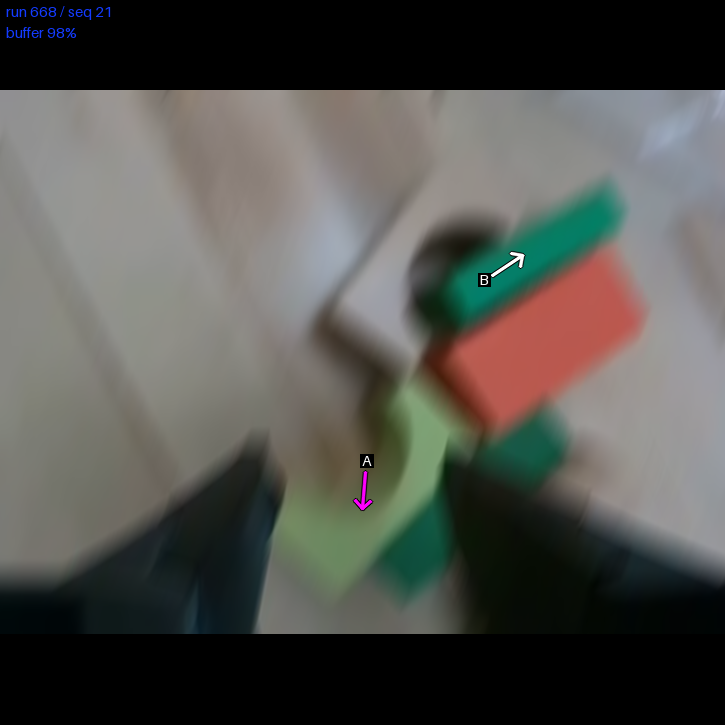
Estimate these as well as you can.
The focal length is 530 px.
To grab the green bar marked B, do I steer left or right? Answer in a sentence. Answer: That's right.
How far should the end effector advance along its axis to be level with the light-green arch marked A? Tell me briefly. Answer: Still 1.3 inches.
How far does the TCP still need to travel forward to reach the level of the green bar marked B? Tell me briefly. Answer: Approx. 2.4 inches.
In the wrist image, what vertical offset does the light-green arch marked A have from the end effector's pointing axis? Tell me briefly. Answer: 1.3 inches down in the tool frame.
